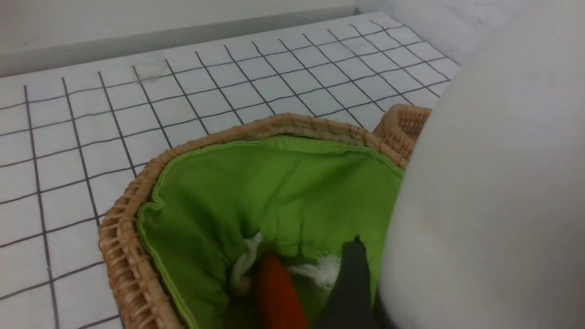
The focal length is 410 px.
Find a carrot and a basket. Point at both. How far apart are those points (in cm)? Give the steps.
Carrot: at (279, 303), depth ≈ 28.7 cm
Basket: at (299, 126), depth ≈ 29.9 cm
Offset in the image plane ≈ 12.5 cm
Depth offset = 29.9 − 28.7 = 1.2 cm
Straight-line distance = √(offset in the image plane² + depth offset²) = √(12.5² + 1.2²) = 12.6 cm
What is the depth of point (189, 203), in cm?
26.0
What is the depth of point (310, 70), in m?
0.63
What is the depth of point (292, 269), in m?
0.33
